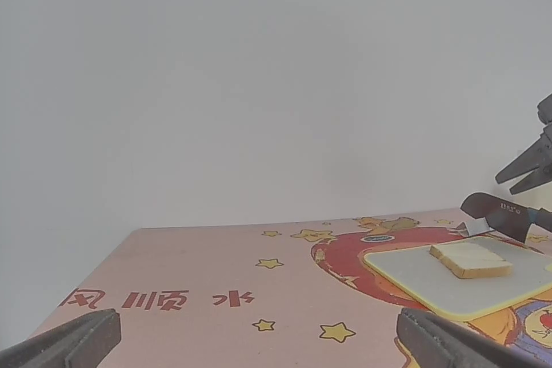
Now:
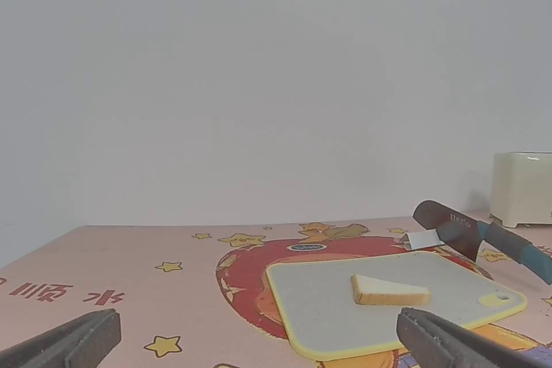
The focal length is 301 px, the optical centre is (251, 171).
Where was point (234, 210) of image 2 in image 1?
[293, 207]
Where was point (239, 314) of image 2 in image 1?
[374, 297]
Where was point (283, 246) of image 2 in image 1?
[356, 238]
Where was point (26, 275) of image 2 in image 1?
[123, 285]
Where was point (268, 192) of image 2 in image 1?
[324, 190]
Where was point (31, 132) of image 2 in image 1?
[78, 132]
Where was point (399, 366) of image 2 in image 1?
[520, 316]
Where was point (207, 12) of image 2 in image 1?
[262, 14]
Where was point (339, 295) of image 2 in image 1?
[442, 273]
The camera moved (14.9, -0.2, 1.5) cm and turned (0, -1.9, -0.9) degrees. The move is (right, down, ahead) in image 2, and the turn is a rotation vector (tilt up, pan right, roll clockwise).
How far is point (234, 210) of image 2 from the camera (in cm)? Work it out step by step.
Same point in image 1: (293, 207)
Lens distortion: small
Corrected for the turn = (293, 207) rotated by (0, 1.9, 0.9) degrees = (303, 208)
Shift in x = 303 − 234 = 69 px
Pixels from centre = 303 − 251 = 52 px
Depth = (focal length × move right − pixels from centre × move ahead) / shift = (301 × 14.9 − 52 × 1.5) / 69 = (4484.9 − 78) / 69 = 4406.9 / 69 = 63.9 cm
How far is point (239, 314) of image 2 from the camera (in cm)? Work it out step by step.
Same point in image 1: (374, 297)
Lens distortion: too large to triangulate
Estimated depth ≈ 27.4 cm
